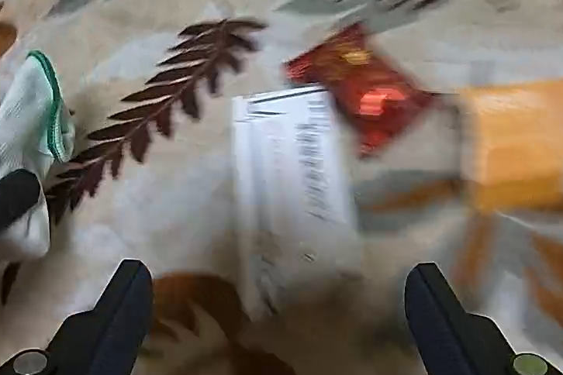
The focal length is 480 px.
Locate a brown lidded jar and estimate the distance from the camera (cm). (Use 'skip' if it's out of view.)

skip

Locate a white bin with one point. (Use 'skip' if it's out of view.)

skip

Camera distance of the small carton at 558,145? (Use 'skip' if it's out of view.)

approx. 18.3 centimetres

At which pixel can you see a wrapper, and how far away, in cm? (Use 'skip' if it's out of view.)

364,91, 22.5 centimetres

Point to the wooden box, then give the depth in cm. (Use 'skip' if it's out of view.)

skip

